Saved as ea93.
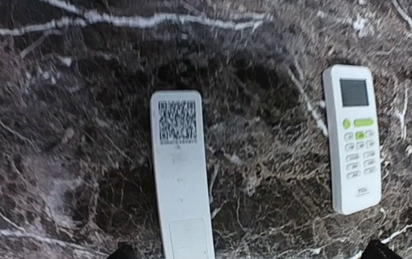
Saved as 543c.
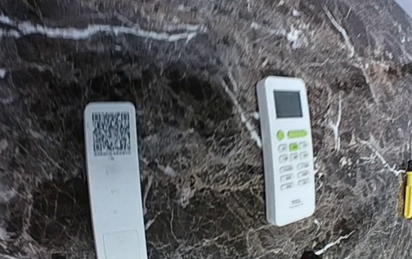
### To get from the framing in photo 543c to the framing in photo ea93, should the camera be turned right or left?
left

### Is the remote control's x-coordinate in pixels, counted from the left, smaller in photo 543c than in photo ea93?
yes

